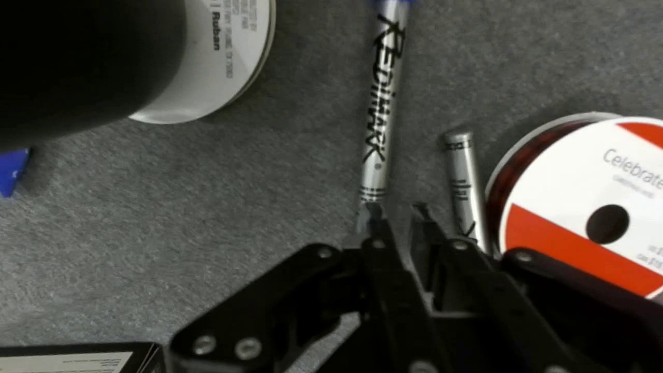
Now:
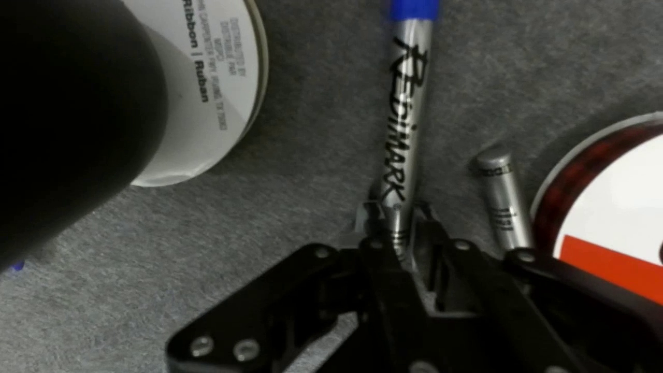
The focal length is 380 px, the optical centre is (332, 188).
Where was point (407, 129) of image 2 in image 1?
[387, 96]
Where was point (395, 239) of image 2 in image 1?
[373, 196]
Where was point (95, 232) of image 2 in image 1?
[90, 167]
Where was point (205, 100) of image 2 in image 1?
[216, 48]
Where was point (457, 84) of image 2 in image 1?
[434, 67]
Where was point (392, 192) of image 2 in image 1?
[374, 153]
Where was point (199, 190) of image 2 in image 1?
[195, 138]
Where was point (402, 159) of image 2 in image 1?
[382, 123]
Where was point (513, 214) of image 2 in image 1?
[468, 185]
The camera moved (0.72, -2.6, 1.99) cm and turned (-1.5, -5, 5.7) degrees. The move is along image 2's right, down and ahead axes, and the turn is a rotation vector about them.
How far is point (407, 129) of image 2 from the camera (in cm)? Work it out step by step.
Match in image 1: (387, 96)
Lens distortion: small
Corrected for the turn = (387, 96) rotated by (1.5, 5, -5.7) degrees = (412, 77)
Shift in y = 77 - 129 = -52 px
Pixels from centre = 77 - 188 = -111 px
Depth = (focal length * move down - pixels from centre * move ahead) / shift = (380 * (-2.6) - (-111) * 1.99) / (-52) = (-988 - (-220.89)) / (-52) = -767.11 / (-52) = 14.8 cm
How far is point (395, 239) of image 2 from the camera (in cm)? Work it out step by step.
Match in image 1: (373, 196)
Lens distortion: small
Corrected for the turn = (373, 196) rotated by (1.5, 5, -5.7) degrees = (407, 180)
Shift in y = 180 - 239 = -59 px
Pixels from centre = 180 - 188 = -8 px
Depth = (focal length * move down - pixels from centre * move ahead) / shift = (380 * (-2.6) - (-8) * 1.99) / (-59) = (-988 - (-15.92)) / (-59) = -972.08 / (-59) = 16.5 cm
